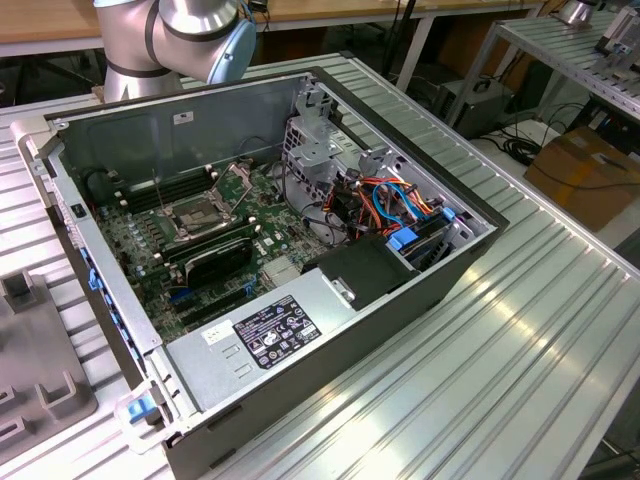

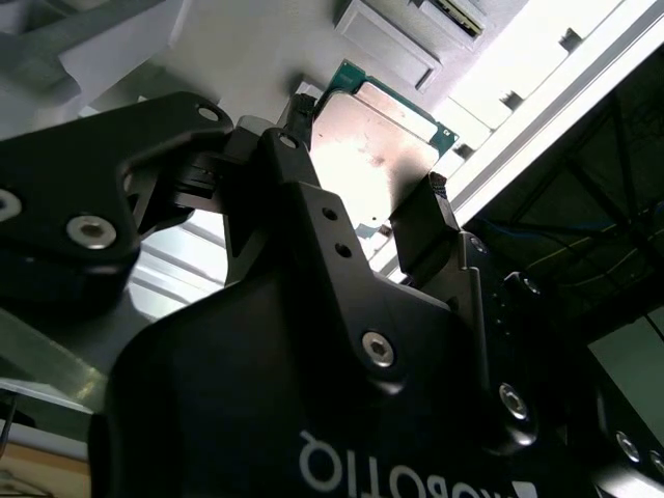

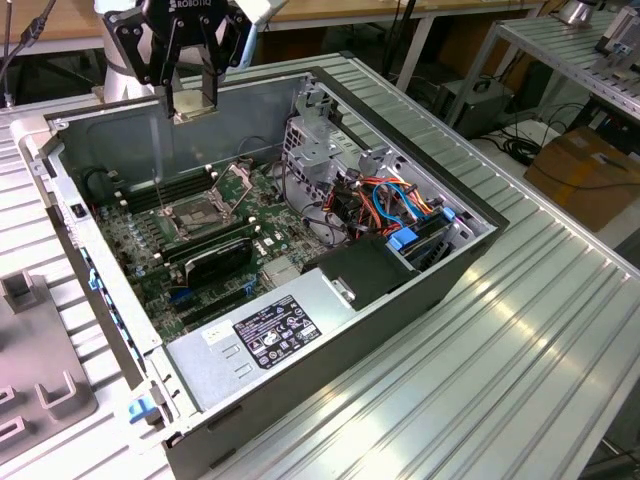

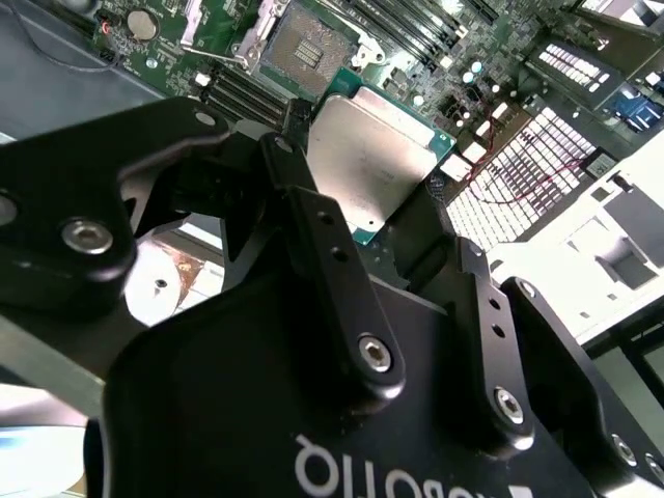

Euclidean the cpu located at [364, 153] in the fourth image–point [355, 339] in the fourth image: 0.089m
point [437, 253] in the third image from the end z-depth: 0.136m
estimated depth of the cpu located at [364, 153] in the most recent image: 0.143m
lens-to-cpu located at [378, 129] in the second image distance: 0.139m
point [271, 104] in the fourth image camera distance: 0.342m
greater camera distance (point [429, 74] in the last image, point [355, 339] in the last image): point [429, 74] in the last image
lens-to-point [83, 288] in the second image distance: 0.060m
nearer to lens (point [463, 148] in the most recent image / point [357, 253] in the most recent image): point [357, 253] in the most recent image
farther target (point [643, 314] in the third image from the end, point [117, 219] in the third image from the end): point [643, 314] in the third image from the end
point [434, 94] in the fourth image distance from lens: 0.336m
